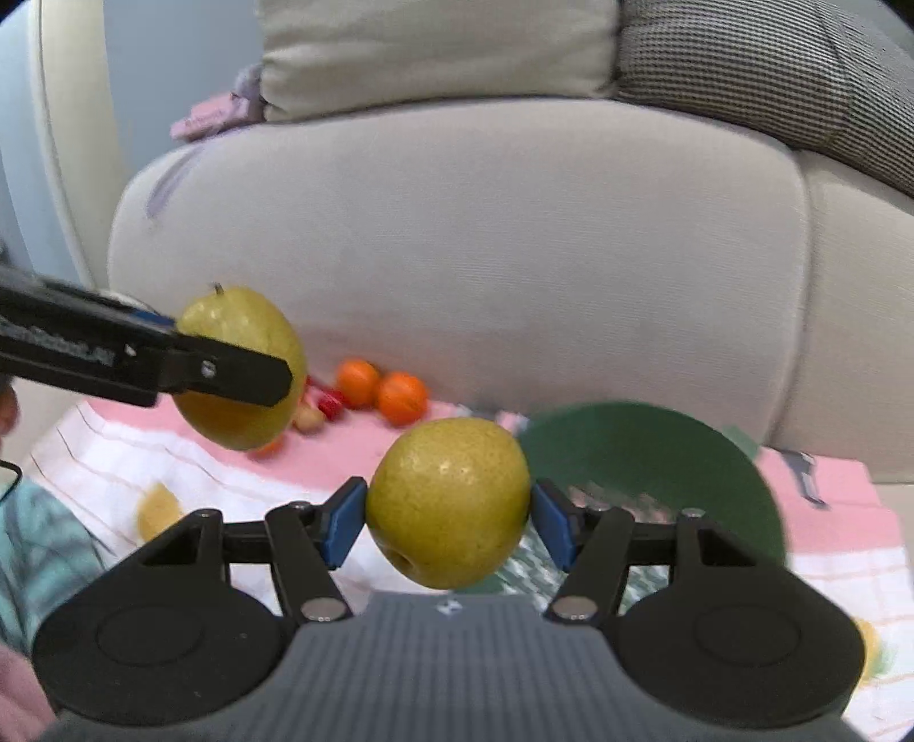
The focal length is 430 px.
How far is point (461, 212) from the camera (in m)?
0.360
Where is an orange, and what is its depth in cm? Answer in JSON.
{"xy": [401, 392], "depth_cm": 36.6}
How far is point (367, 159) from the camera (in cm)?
37.6
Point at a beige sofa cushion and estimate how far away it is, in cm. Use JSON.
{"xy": [331, 55], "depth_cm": 34.9}
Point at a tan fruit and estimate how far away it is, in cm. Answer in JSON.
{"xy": [449, 493], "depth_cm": 11.6}
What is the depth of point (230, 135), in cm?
44.5
